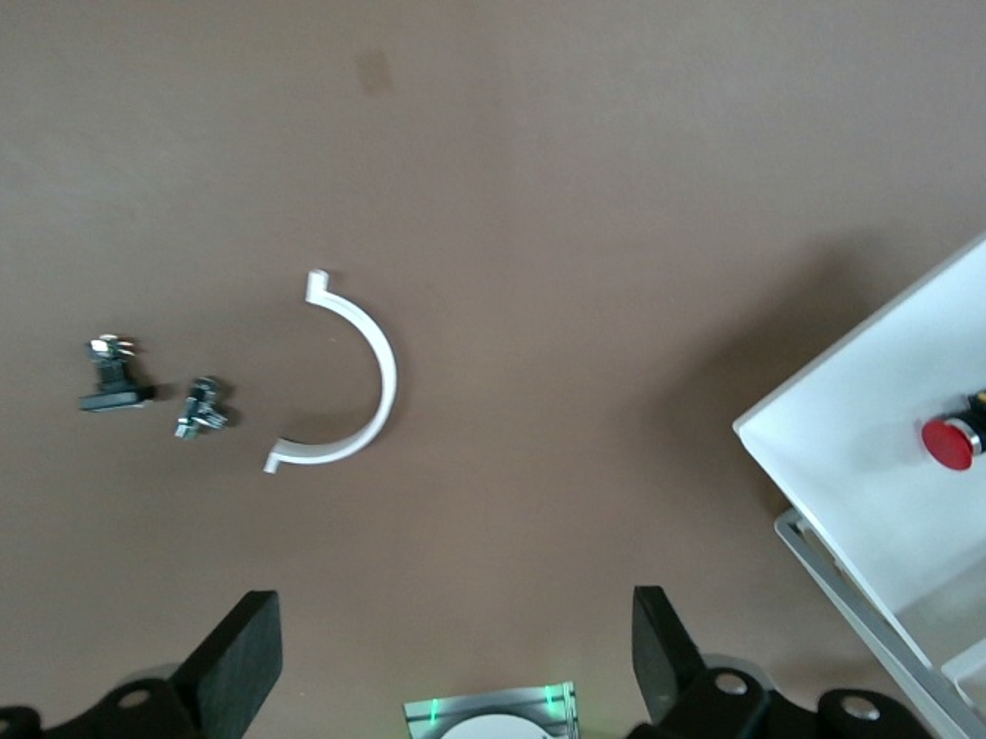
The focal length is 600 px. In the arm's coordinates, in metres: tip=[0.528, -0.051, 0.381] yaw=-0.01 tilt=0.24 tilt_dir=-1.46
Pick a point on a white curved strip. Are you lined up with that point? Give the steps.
White curved strip: at (293, 453)
Where the gripper would land: (472, 306)
Gap right in the image ≈ -0.172 m
Gap up in the image ≈ -0.135 m
Image right, in the arm's axes = (cos(yaw), sin(yaw)) = (cos(-0.01), sin(-0.01)) = (1.000, -0.010)
Image up, in the arm's axes = (-sin(yaw), cos(yaw)) = (0.010, 1.000)
Move = gap right * image right + gap up * image up = -0.172 * (1.000, -0.010) + (-0.135) * (0.010, 1.000) = (-0.173, -0.133) m
Target = tip + move = (0.528, -0.051) + (-0.173, -0.133) = (0.355, -0.184) m
Distance to move = sqrt((-0.173)^2 + (-0.133)^2) = 0.218 m
Lined up (within 0.02 m)? 0.218 >= 0.02, so no
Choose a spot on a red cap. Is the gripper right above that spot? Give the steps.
Red cap: at (946, 442)
Where the gripper would land: (472, 306)
Gap right in the image ≈ 0.331 m
Gap up in the image ≈ -0.070 m
Image right, in the arm's axes = (cos(yaw), sin(yaw)) = (cos(-0.01), sin(-0.01)) = (1.000, -0.010)
Image up, in the arm's axes = (-sin(yaw), cos(yaw)) = (0.010, 1.000)
Move = gap right * image right + gap up * image up = 0.331 * (1.000, -0.010) + (-0.070) * (0.010, 1.000) = (0.330, -0.073) m
Target = tip + move = (0.528, -0.051) + (0.330, -0.073) = (0.858, -0.124) m
Distance to move = sqrt(0.330^2 + (-0.073)^2) = 0.338 m
Lined up (within 0.02 m)? 0.338 >= 0.02, so no
